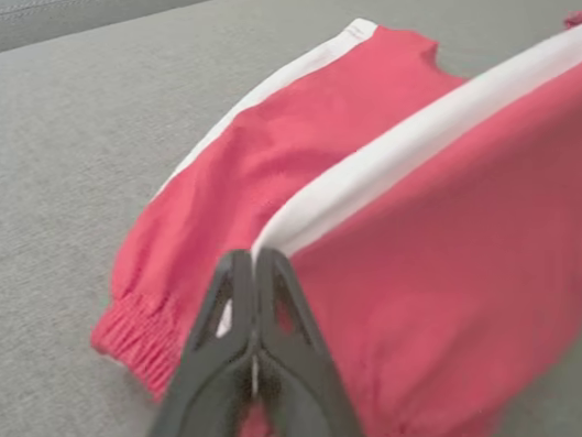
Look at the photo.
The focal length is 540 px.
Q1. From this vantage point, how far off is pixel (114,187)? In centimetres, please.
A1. The depth is 27.0 centimetres.

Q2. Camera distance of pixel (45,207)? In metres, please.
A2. The depth is 0.257 metres.

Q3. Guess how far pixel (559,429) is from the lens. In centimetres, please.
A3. 22.3 centimetres or so.

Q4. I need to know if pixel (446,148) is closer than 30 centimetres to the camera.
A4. yes

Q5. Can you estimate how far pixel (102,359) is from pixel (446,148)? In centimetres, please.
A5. I'd say 15.0 centimetres.

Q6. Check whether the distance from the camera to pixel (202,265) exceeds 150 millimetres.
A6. yes

